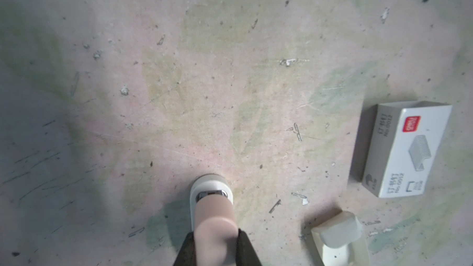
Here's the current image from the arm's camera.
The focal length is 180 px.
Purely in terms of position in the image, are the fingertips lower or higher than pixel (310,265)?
The fingertips are higher in the image.
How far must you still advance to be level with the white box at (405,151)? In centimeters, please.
About 2.7 centimeters along the axis.
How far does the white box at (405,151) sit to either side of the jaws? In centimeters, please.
Roughly 11.4 centimeters right for the white box at (405,151).
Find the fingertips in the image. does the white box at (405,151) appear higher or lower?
The white box at (405,151) is higher in the image.
